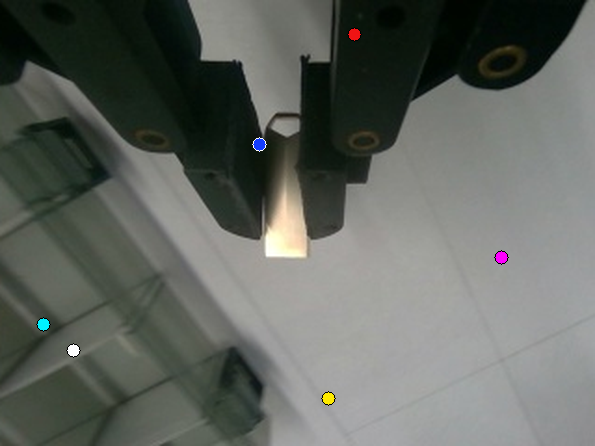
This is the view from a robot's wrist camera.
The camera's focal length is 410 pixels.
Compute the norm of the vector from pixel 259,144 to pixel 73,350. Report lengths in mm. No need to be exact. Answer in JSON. {"value_mm": 113}
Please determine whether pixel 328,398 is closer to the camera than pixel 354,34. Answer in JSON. {"value": false}
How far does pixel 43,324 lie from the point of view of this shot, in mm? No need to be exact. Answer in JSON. {"value_mm": 187}
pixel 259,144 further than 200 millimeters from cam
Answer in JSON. {"value": false}
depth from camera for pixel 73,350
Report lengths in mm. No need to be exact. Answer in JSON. {"value_mm": 150}
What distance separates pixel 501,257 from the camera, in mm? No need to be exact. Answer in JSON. {"value_mm": 183}
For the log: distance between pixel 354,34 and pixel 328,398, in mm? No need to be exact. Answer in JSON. {"value_mm": 196}
